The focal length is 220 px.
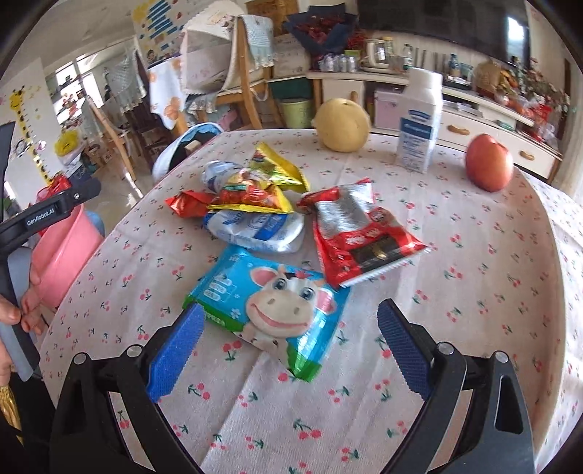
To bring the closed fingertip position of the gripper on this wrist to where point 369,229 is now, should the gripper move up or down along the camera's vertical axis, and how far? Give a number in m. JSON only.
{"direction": "up", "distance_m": 0.046}

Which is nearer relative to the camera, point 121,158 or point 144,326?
point 144,326

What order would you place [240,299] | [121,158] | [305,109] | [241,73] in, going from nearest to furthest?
[240,299], [241,73], [305,109], [121,158]

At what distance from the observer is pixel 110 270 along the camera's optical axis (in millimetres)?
213

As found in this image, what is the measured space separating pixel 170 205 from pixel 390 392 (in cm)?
27.8

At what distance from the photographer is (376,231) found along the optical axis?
0.560 feet

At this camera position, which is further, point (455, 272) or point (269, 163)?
point (269, 163)

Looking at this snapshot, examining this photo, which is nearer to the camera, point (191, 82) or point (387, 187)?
point (387, 187)

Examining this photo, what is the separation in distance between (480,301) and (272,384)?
0.564 ft

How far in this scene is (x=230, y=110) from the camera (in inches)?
63.26

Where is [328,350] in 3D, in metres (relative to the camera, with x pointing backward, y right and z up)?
(-0.135, 0.023, -0.072)

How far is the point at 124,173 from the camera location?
166.0 cm

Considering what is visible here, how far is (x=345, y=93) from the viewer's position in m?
1.074

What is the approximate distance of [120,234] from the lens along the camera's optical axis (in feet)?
0.847

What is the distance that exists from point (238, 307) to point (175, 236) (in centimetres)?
14.3

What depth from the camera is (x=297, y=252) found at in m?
0.194

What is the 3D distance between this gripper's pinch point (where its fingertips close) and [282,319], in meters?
0.014

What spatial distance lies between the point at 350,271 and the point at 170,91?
142.2 cm

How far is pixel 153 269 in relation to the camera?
0.203 metres

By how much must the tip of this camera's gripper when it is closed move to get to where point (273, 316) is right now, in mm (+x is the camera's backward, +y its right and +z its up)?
(-4, -13, -10)

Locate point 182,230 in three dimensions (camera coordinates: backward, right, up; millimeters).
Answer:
(-236, -128, 12)

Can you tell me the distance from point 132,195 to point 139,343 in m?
1.712

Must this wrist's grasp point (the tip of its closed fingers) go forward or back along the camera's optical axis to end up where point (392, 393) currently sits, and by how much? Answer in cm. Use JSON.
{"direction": "back", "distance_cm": 2.2}

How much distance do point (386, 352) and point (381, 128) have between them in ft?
4.312

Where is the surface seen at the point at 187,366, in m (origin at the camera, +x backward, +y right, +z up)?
(-0.135, -0.079, -0.093)

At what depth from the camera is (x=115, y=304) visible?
178mm

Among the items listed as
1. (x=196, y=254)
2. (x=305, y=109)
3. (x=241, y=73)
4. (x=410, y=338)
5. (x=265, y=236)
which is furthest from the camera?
(x=305, y=109)
